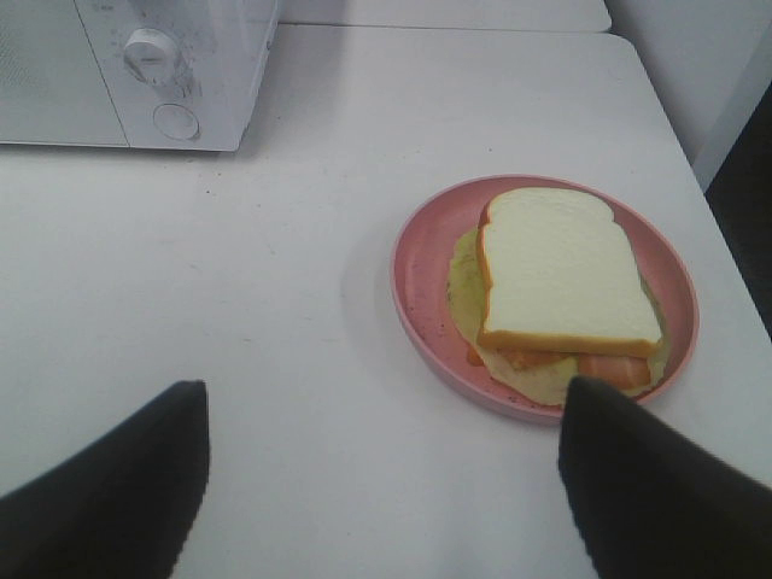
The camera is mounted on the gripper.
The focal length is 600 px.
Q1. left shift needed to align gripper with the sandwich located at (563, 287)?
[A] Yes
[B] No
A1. B

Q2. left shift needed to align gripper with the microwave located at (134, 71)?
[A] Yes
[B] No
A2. A

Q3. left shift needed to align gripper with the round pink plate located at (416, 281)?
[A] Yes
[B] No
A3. B

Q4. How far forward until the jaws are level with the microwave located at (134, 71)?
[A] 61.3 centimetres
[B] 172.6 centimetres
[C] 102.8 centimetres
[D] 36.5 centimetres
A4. D

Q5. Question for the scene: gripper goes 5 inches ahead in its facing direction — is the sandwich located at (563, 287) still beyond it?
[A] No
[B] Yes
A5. B

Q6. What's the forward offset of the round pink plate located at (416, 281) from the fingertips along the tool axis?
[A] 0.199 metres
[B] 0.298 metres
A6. B

